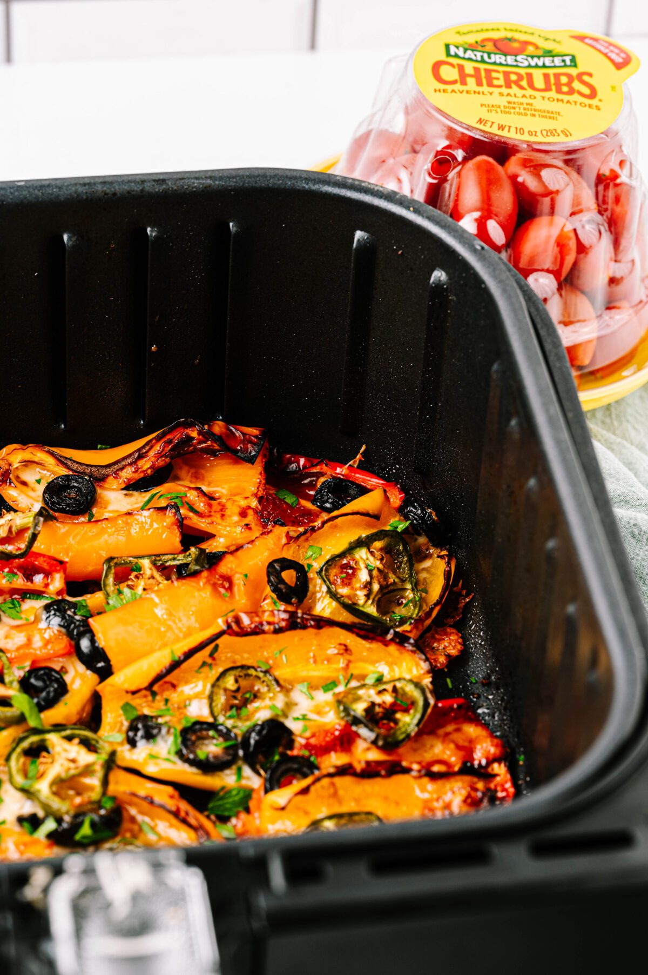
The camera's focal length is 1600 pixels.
From where the picture was taken, the yellow label is about 582 mm away.
The picture puts the jalapeño slice @ (59, 768) at a depth of 400 mm.
The spot at (465, 50) appears at a camera distance of 593 mm.
